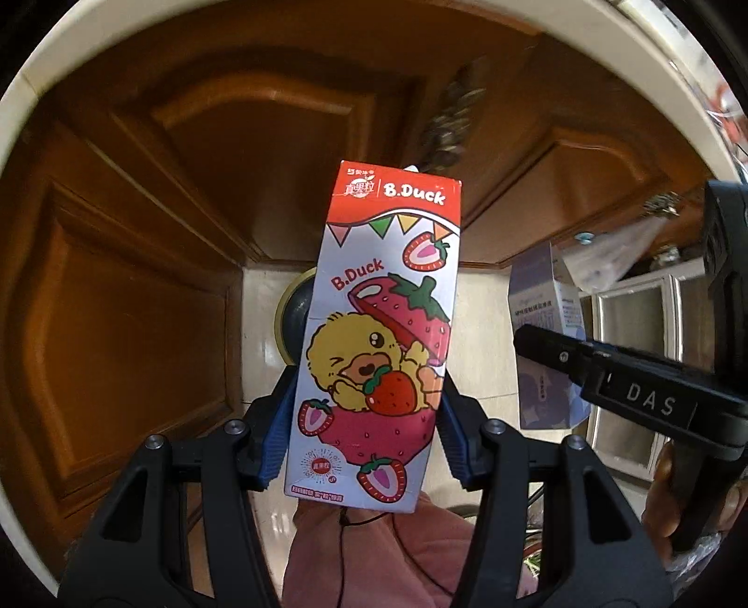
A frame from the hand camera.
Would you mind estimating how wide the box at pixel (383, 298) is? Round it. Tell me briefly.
Something like 0.05 m.
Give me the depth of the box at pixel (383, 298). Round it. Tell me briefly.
0.10 m from the camera.
